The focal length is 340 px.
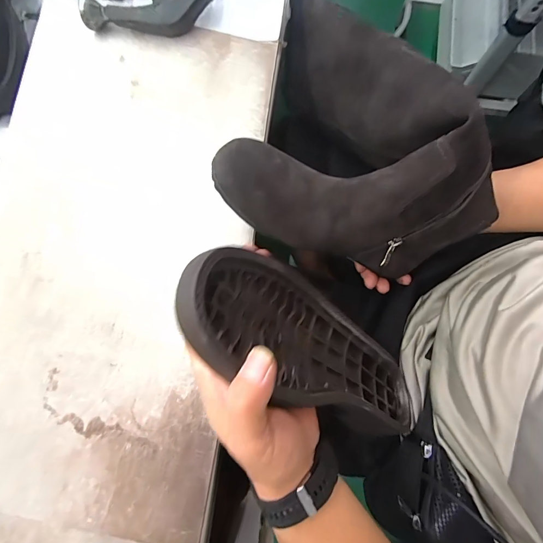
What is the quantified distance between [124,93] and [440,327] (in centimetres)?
40.7

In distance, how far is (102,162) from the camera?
349 millimetres

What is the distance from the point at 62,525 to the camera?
0.27 m

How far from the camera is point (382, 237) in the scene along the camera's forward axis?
12.69 inches

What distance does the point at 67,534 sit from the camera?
270mm

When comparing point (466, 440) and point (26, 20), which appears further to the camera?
point (26, 20)

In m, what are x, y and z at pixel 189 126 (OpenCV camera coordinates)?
(-0.081, -0.144, 0.346)

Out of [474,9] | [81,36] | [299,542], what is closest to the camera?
[299,542]

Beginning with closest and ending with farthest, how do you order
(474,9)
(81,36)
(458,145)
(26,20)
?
1. (458,145)
2. (81,36)
3. (26,20)
4. (474,9)

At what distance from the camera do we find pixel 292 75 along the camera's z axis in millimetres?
449

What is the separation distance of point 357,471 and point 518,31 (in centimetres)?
103.0

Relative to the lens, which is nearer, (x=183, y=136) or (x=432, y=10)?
(x=183, y=136)

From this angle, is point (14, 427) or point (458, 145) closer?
point (458, 145)

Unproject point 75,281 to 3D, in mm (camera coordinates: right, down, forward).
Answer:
(-180, 10, 317)

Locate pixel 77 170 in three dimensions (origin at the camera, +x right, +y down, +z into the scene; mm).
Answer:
(-196, -101, 351)

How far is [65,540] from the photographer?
26.9 cm

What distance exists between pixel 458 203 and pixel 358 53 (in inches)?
7.36

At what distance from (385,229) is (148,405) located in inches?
10.33

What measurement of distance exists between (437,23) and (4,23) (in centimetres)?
125.3

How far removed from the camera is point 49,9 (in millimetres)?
397

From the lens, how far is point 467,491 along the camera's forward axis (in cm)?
30.6

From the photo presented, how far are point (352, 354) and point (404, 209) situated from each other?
5.72 inches

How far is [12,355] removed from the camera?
301 mm
